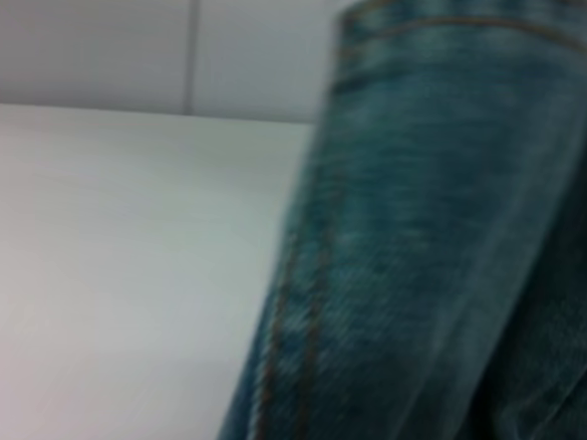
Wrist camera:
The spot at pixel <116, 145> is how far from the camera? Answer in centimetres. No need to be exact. 56 centimetres
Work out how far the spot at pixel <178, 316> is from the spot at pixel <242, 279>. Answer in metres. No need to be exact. 0.06 metres
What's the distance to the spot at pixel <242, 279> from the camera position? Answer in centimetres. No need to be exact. 39 centimetres
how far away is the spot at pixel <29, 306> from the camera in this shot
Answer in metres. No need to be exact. 0.33 metres
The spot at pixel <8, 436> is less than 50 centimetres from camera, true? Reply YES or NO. YES
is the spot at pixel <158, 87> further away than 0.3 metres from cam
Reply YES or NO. YES
